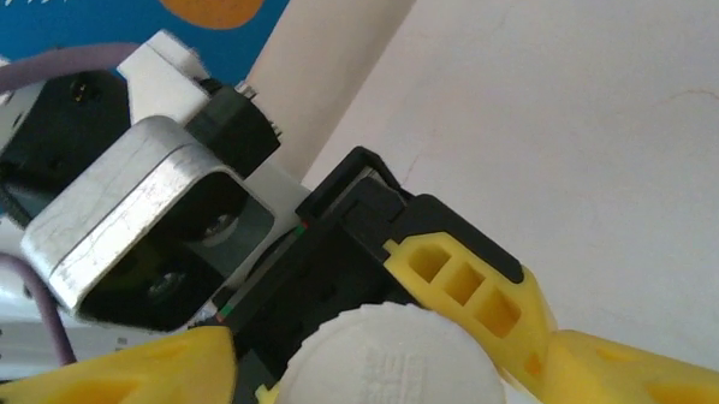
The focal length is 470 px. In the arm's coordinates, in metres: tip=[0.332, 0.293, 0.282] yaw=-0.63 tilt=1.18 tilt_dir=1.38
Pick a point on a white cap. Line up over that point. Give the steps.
White cap: pixel (391, 388)
Spot straight below the gripper: (389, 350)
Gap right in the image ≈ 0.010 m
Gap up in the image ≈ -0.009 m
Image right, in the arm's axes = (cos(yaw), sin(yaw)) = (cos(-0.63), sin(-0.63)) = (0.808, -0.589)
Image up, in the arm's axes = (-sin(yaw), cos(yaw)) = (0.589, 0.808)
Move = gap right · image right + gap up · image up = 0.010 · (0.808, -0.589) + (-0.009) · (0.589, 0.808) = (0.003, -0.013) m
Target = tip + move = (0.332, 0.293) + (0.003, -0.013) = (0.335, 0.280) m
Distance to move = √(0.003² + (-0.013)²) = 0.013 m
Lined up before the move (within 0.02 m)? 0.013 < 0.02, so yes
